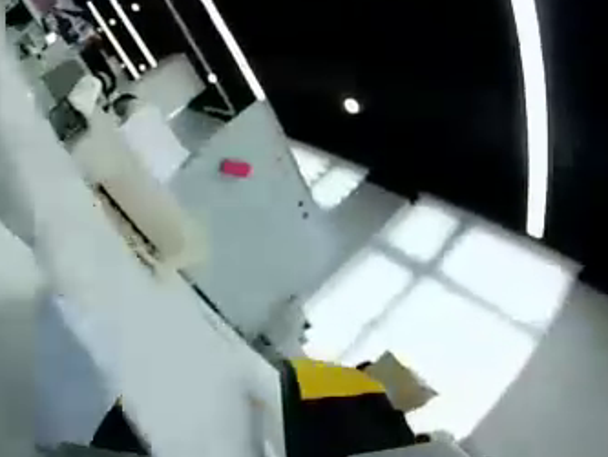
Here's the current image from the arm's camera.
point x=561, y=200 depth estimate	2.51 m.
farthest of point x=307, y=236 and the pink label at pixel x=234, y=169	Point x=307, y=236.
distance camera to point x=243, y=119	1.23 m.
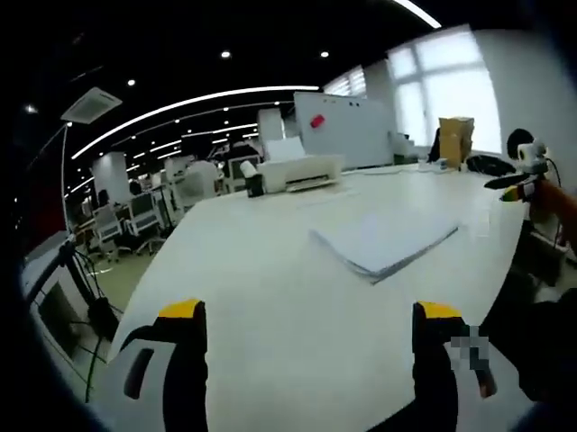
the white printer at pixel x=301, y=171 depth estimate	0.90 m.
farthest of point x=306, y=103 and point x=462, y=180	Point x=306, y=103.
distance camera to the white bench at pixel x=270, y=297	0.23 m.
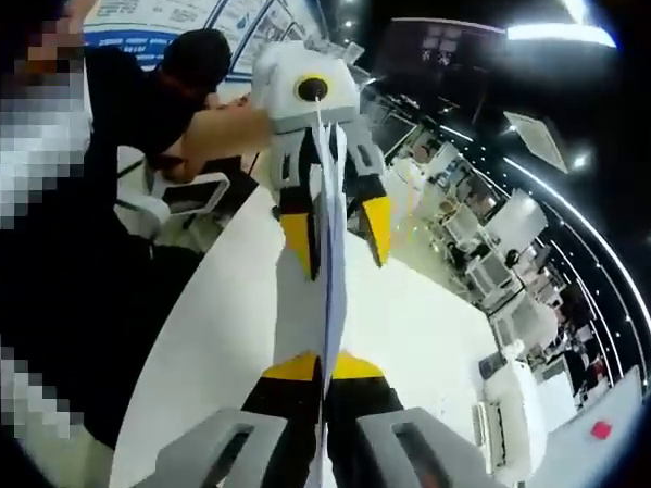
point x=266, y=280 depth estimate	0.41 m.
farthest of point x=354, y=325 and the white table at pixel x=429, y=325	The white table at pixel x=429, y=325.
distance camera to point x=279, y=235	0.53 m.
